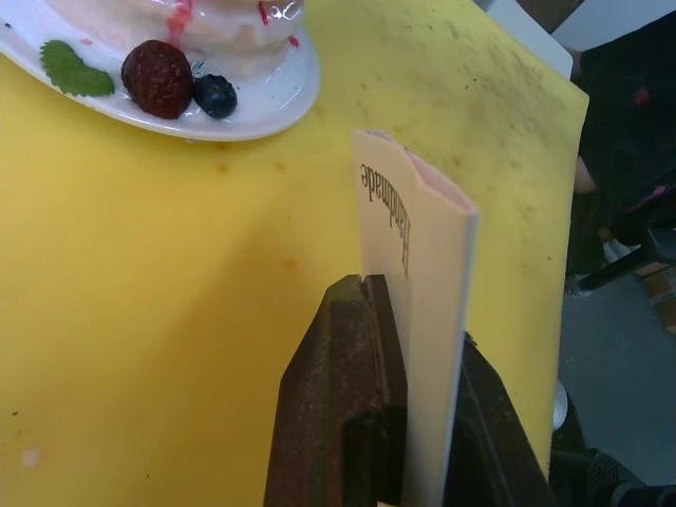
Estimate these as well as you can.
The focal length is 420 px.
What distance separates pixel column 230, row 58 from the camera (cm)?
13.2 centimeters.
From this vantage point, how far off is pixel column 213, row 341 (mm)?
108 millimeters.
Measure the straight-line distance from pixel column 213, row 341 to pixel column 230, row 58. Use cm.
8.9 centimeters.
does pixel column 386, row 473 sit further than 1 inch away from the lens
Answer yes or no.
Yes.
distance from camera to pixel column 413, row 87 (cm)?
24.1 centimeters.
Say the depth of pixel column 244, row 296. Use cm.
11.9 centimeters.
